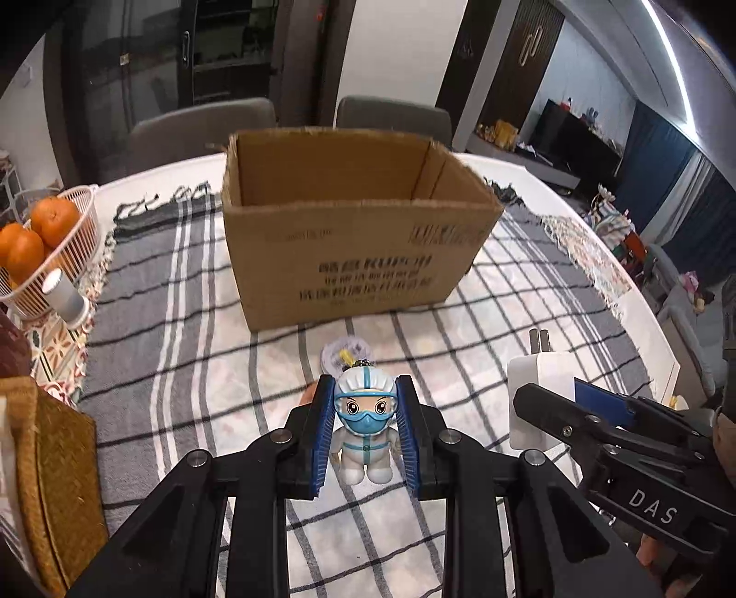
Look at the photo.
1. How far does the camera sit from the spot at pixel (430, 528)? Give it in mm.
190 millimetres.
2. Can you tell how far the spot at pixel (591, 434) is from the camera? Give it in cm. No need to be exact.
8 centimetres.
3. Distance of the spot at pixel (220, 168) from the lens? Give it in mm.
455 millimetres.
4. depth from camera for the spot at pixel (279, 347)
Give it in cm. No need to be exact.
27 centimetres.
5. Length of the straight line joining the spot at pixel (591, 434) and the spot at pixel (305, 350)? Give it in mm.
246 millimetres.
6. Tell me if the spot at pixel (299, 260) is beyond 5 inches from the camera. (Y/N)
Y.
